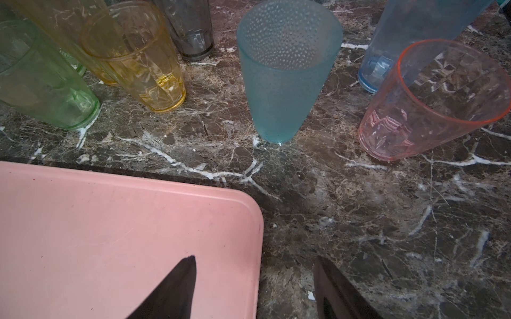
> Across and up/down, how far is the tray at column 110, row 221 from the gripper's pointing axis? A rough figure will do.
left by 0.16 m; down by 0.06 m
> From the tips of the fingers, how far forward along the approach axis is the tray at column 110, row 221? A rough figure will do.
0.09 m
